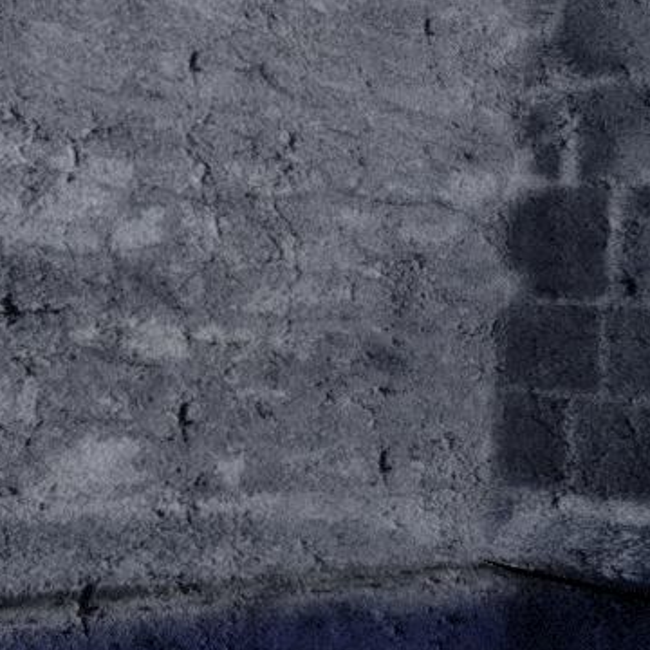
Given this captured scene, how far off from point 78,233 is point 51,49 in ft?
1.89

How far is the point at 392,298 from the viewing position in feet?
6.65

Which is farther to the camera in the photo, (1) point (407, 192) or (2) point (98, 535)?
(1) point (407, 192)

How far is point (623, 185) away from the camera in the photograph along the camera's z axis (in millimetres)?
1925

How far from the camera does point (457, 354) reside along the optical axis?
2066mm

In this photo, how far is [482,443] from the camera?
2.07 metres

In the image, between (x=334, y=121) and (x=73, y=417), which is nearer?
(x=73, y=417)

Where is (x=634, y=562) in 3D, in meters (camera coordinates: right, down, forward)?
(0.94, 0.71, 1.71)

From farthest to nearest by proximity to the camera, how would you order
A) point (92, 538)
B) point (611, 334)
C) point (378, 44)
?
point (378, 44) → point (611, 334) → point (92, 538)

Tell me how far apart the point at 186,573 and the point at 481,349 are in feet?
3.78

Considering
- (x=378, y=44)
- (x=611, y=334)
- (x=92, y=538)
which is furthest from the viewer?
(x=378, y=44)

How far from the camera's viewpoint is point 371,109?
204 centimetres

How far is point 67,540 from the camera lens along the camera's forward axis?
1768 millimetres

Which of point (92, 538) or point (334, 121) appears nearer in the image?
point (92, 538)

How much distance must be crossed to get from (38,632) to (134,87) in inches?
59.5

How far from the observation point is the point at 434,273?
206cm

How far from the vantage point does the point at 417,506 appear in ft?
6.60

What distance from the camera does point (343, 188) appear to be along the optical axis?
6.59 ft

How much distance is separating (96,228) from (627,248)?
175 cm

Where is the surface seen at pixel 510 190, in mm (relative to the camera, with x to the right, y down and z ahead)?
(732, -531, 2144)

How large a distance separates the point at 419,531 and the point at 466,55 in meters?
1.77

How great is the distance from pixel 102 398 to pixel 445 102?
1.54 metres

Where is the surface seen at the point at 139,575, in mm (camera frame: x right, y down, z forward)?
(-469, 652, 1734)
